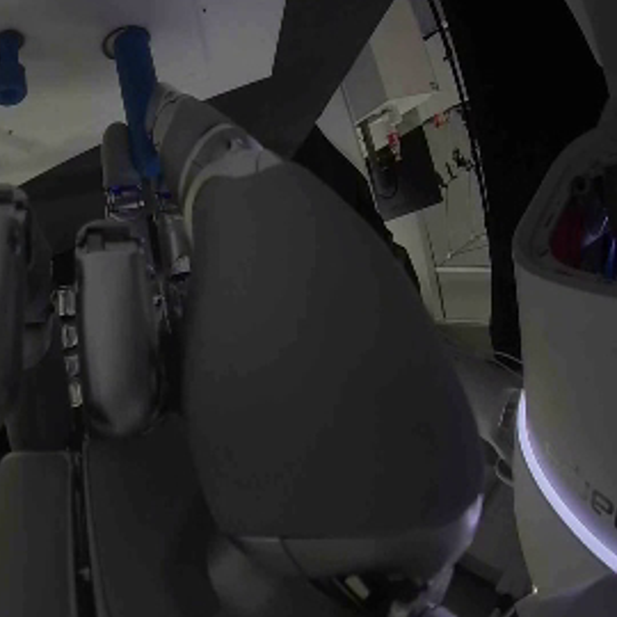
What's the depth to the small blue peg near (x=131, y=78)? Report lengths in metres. 0.088
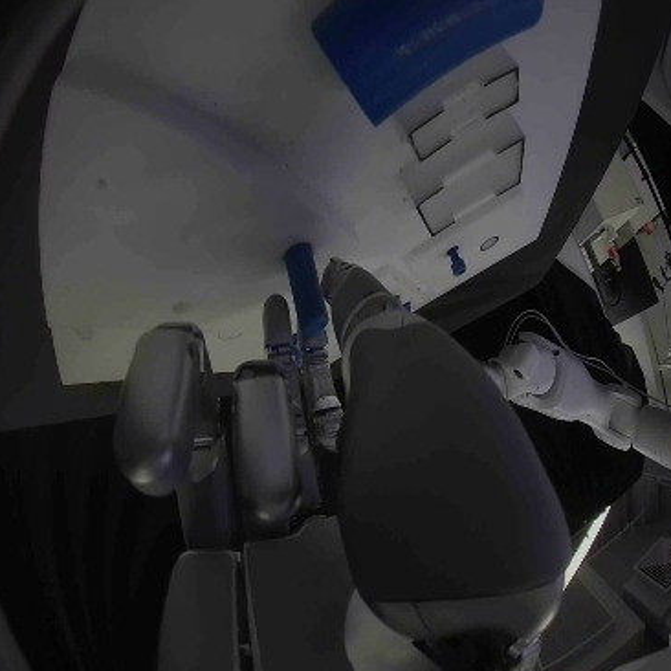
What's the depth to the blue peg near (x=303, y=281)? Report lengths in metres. 0.127
